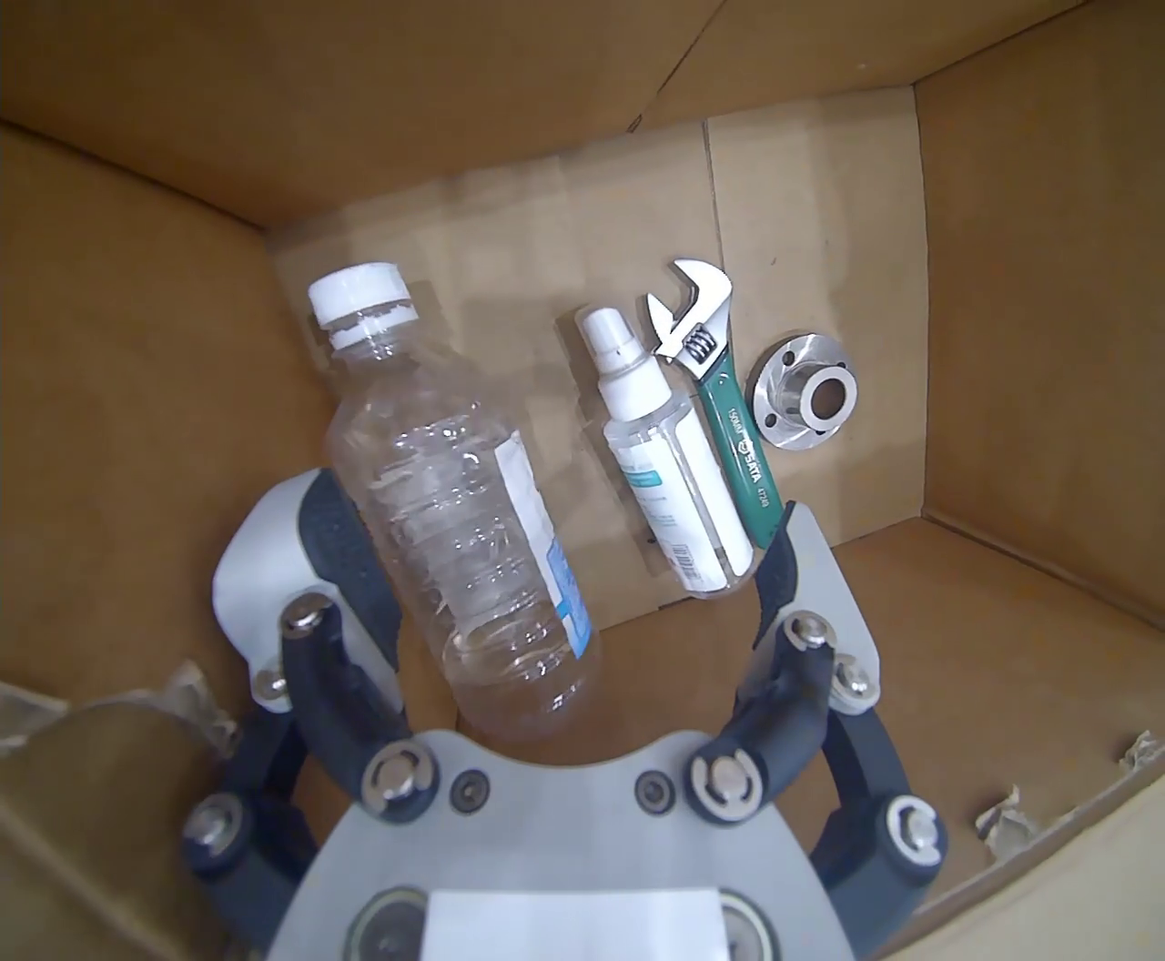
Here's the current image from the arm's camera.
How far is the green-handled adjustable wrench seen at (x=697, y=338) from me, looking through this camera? Around 18.6 centimetres
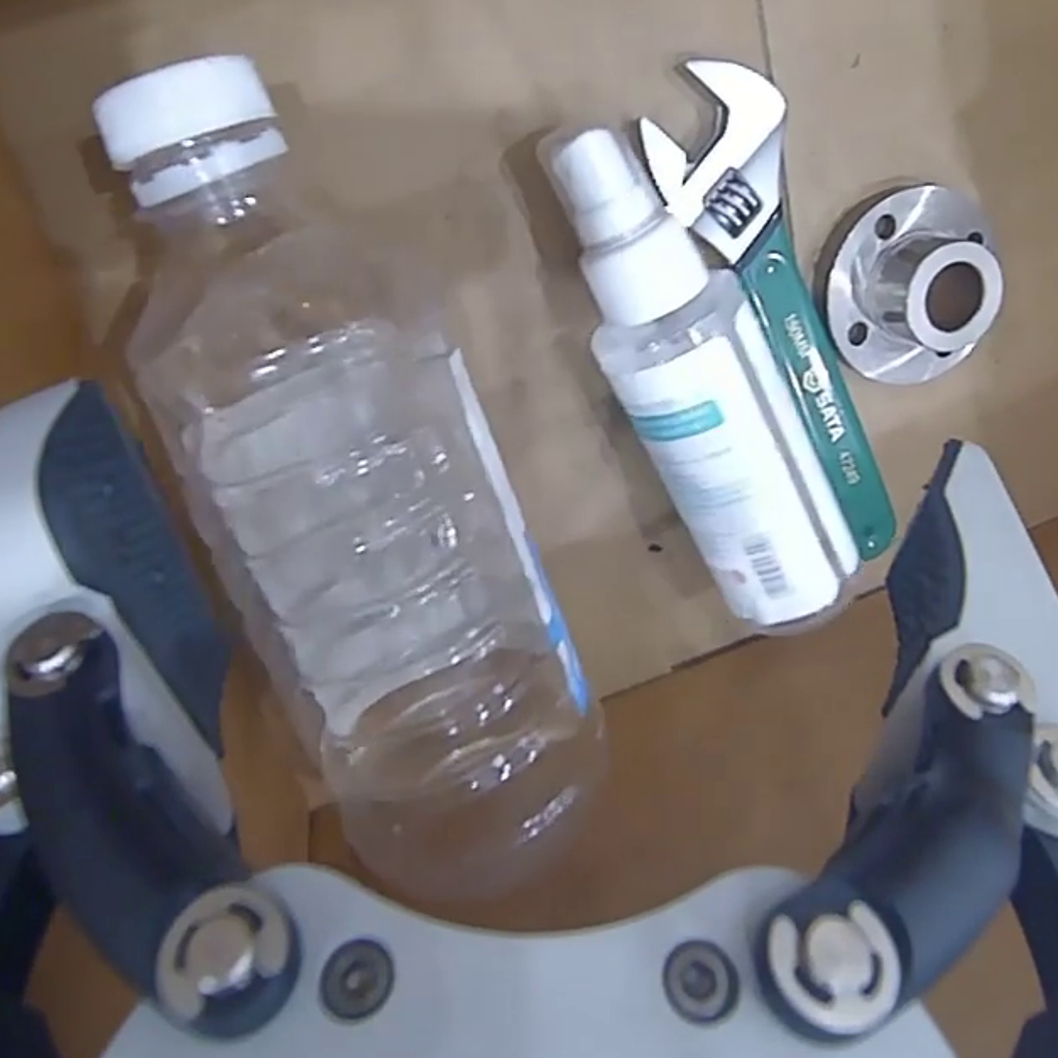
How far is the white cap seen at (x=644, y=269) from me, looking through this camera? Around 18.0 centimetres
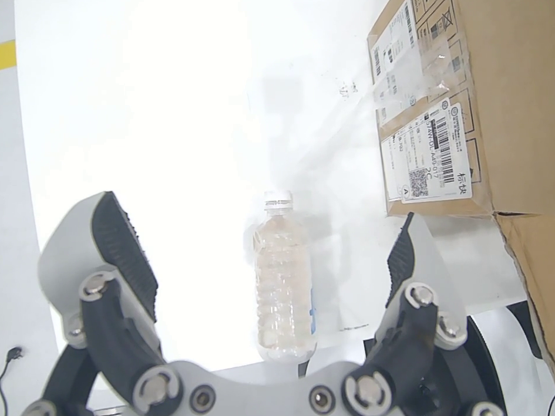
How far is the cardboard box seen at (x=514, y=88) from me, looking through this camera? Around 15.3 centimetres
